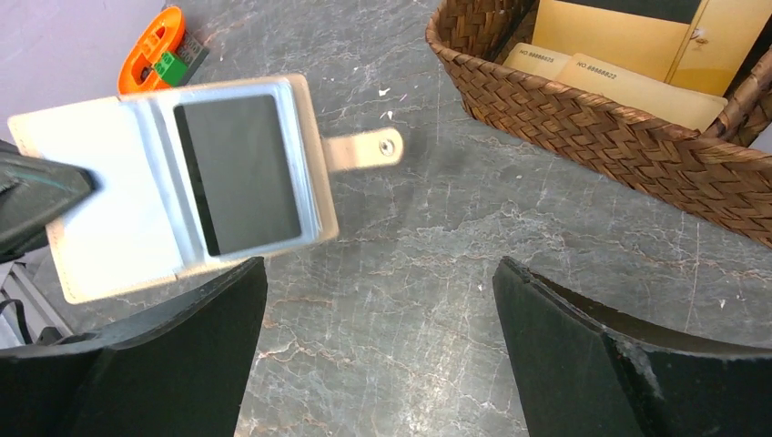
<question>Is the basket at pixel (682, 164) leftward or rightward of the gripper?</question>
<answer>right</answer>
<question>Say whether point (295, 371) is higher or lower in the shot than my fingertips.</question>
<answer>lower</answer>
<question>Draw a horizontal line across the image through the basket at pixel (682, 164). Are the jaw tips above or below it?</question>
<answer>below</answer>
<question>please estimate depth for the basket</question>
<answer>6.3 in</answer>
